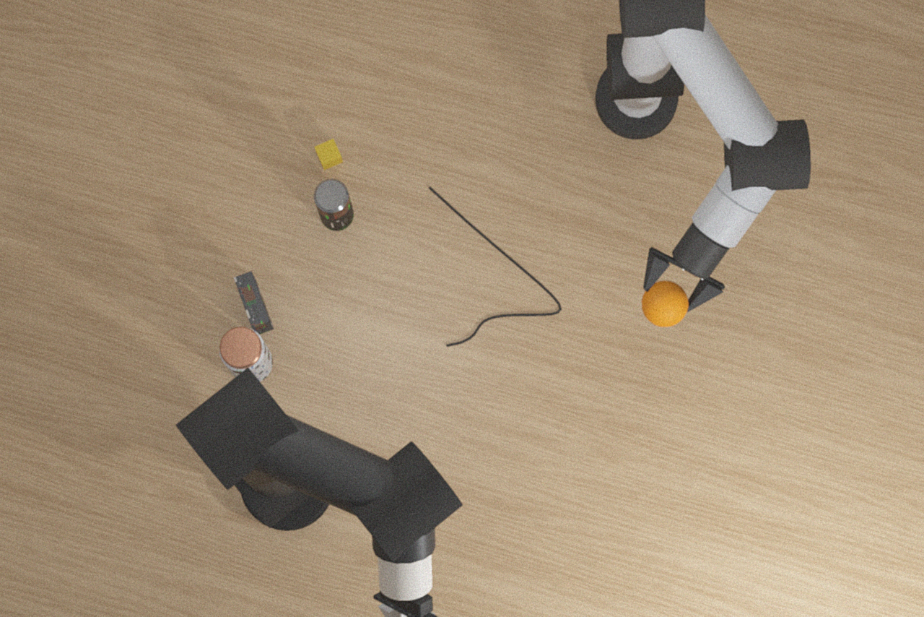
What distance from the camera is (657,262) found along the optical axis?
2950 mm

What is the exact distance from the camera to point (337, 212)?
3133 millimetres

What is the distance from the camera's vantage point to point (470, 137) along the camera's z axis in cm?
328.0

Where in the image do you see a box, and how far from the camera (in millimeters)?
(253,303), 3165 millimeters

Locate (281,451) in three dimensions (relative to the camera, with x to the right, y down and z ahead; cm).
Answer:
(-22.9, 18.0, 262.8)

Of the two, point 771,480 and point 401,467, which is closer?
point 401,467

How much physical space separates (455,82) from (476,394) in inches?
19.71

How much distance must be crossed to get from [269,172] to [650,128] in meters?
0.602

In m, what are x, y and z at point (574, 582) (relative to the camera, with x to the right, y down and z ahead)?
(0.170, 0.416, 3.151)

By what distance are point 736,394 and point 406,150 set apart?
64.2 centimetres

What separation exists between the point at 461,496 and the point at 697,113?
711mm

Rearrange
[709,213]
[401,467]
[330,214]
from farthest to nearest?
[330,214] > [709,213] > [401,467]

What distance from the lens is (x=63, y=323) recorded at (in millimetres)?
3232

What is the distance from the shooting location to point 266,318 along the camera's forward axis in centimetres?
316.0

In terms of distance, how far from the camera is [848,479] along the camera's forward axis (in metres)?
3.175

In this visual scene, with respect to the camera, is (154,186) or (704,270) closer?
(704,270)

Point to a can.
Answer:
[333,204]

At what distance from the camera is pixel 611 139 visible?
3.277 metres

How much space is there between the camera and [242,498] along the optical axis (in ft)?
10.325
